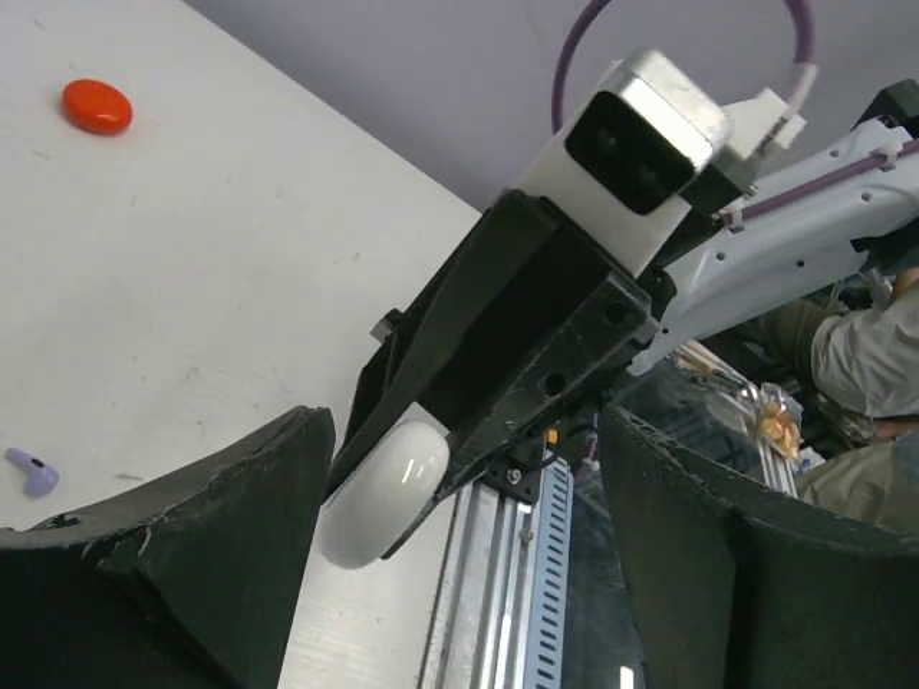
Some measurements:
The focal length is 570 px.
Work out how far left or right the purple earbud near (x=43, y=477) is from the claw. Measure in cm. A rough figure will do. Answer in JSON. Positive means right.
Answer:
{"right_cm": -24}
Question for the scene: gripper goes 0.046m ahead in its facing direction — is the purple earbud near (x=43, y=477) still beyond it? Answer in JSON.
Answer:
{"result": true}
